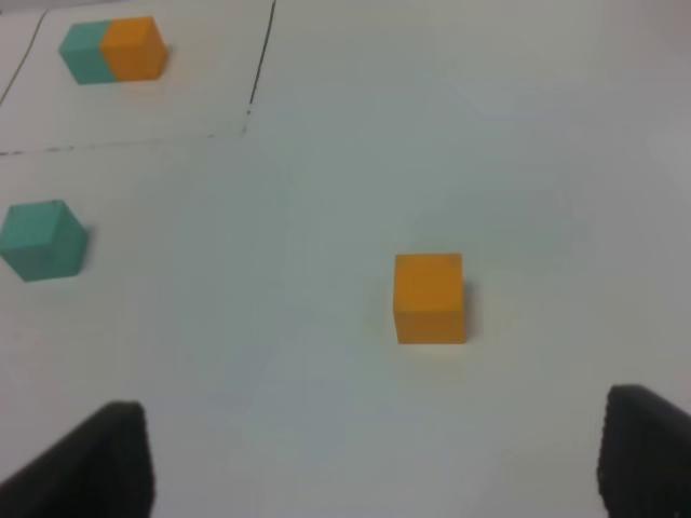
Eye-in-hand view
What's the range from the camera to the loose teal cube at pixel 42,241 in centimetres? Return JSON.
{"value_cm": 44.6}

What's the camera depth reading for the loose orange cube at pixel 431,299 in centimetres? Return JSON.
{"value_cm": 38.0}

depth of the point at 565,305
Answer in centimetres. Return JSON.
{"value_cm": 40.5}

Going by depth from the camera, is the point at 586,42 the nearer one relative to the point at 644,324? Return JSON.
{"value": false}

